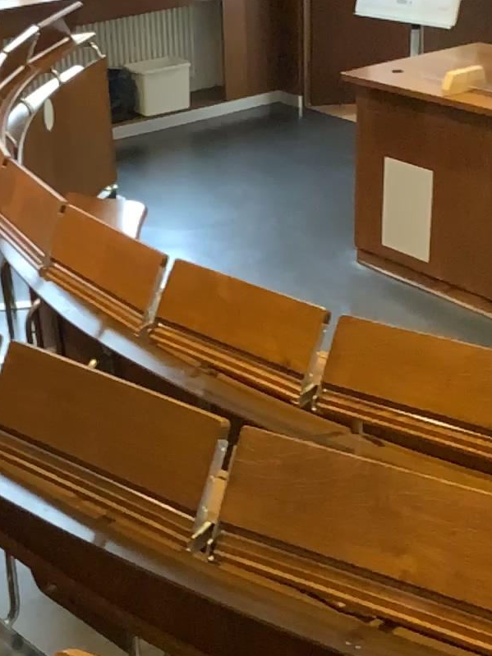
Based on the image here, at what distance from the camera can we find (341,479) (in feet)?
6.45

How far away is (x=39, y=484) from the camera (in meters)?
2.41

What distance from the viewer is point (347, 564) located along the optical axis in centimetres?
196

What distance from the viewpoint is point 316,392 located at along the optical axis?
9.72ft

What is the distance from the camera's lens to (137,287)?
136 inches

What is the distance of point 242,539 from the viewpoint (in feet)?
6.77

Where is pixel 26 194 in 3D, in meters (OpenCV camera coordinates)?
(-0.68, -0.41, 4.07)

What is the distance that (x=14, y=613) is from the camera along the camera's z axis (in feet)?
10.8

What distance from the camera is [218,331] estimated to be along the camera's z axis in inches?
125

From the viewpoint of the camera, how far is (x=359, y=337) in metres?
2.88
